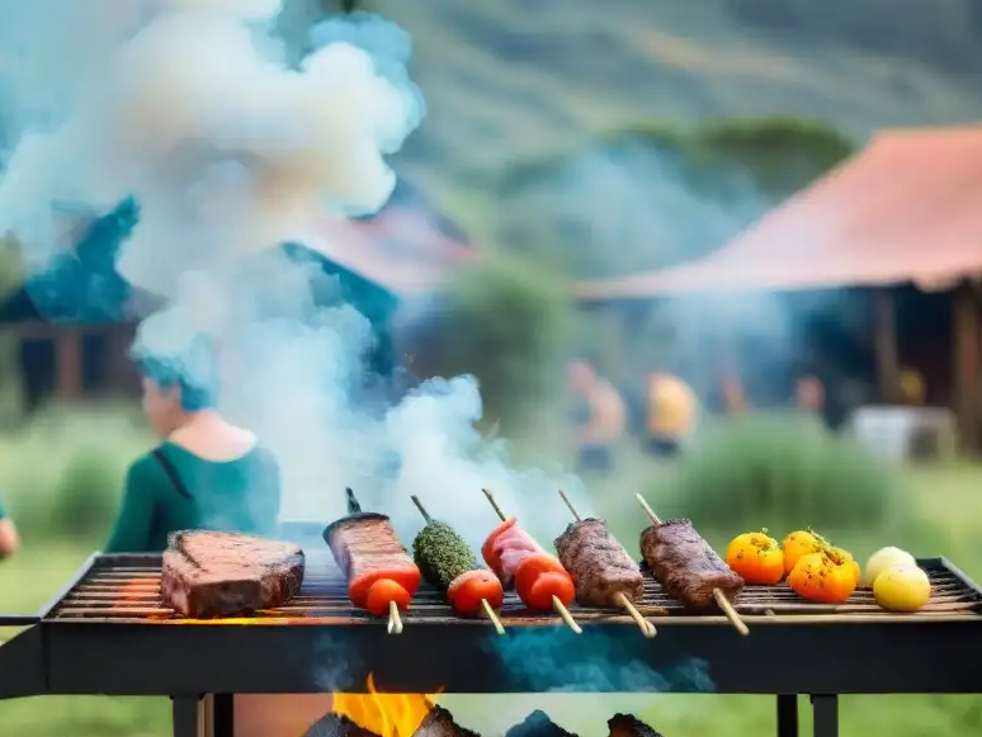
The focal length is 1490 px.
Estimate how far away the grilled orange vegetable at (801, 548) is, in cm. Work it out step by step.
Edge pixels: (783, 568), (822, 538)
True span: about 13.0 cm
Apparent span = sqrt((822 - 783)^2 + (568 - 538)^2) = 49 px
Depth = focal length * true span / apparent span = 1490 * 13.0 / 49 = 395.3 cm
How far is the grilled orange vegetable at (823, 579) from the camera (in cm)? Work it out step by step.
Edge pixels: (786, 579), (859, 579)
True span: about 18.0 cm
Apparent span = 859 - 786 = 73 px
Depth = focal length * true span / apparent span = 1490 * 18.0 / 73 = 367.4 cm
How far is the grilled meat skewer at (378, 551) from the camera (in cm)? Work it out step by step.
Edge pixels: (346, 488), (399, 633)
True span: about 37.8 cm
Apparent span = sqrt((399 - 346)^2 + (633 - 488)^2) = 154 px
Depth = focal length * true span / apparent span = 1490 * 37.8 / 154 = 365.7 cm
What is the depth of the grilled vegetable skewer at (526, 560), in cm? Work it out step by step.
Edge pixels: (483, 488), (580, 633)
True span: about 42.1 cm
Apparent span = sqrt((580 - 483)^2 + (633 - 488)^2) = 174 px
Depth = focal length * true span / apparent span = 1490 * 42.1 / 174 = 360.5 cm
